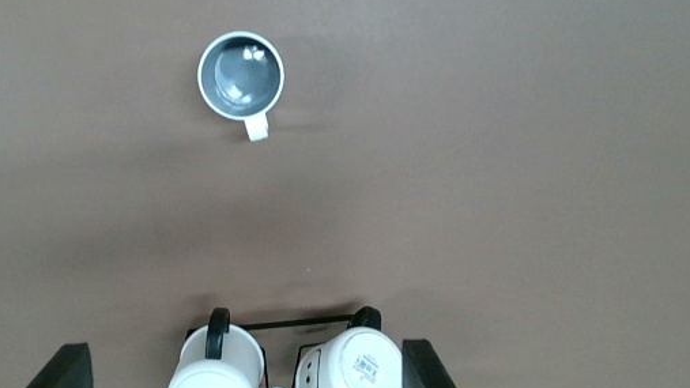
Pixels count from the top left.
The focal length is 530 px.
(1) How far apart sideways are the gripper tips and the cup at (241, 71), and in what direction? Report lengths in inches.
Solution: left 1.2
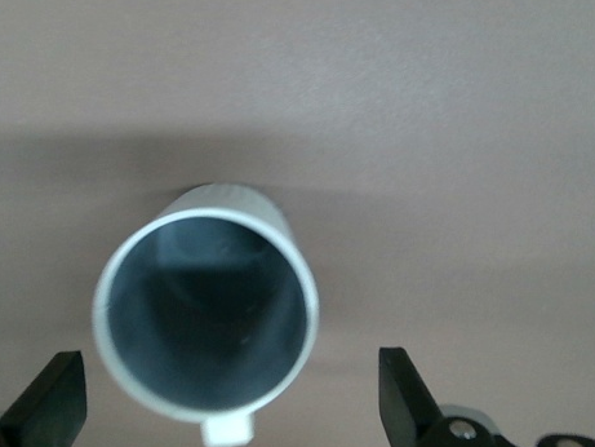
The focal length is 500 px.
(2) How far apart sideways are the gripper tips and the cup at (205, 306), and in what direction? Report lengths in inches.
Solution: left 0.8
